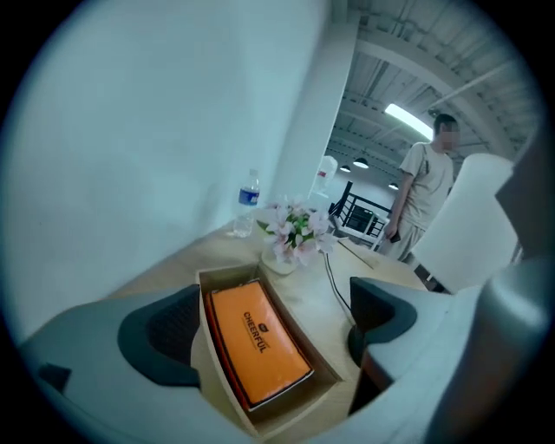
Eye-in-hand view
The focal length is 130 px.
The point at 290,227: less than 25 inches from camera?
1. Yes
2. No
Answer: 1
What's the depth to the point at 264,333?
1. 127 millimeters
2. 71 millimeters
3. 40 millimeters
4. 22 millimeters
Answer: 1
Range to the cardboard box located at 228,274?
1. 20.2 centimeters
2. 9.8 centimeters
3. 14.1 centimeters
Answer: 1
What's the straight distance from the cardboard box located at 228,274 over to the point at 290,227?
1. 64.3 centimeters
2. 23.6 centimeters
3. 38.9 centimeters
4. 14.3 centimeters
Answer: 4
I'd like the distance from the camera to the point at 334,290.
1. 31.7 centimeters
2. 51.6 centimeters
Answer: 1
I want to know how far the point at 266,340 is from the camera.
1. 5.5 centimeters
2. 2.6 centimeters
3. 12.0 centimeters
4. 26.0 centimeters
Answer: 3
